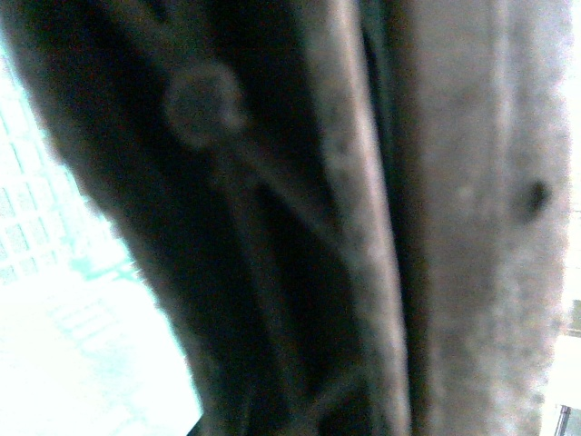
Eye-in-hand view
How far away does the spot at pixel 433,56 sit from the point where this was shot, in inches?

2.3 inches

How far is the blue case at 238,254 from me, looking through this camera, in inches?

not found

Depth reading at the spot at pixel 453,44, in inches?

2.2 inches

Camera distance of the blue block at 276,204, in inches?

no blue block in view

